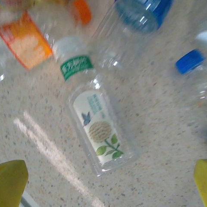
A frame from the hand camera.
### From the image, estimate how long the plastic bottles located at (101, 137) really is.
158 millimetres

### Report the depth value at the plastic bottles located at (101, 137).
176 millimetres

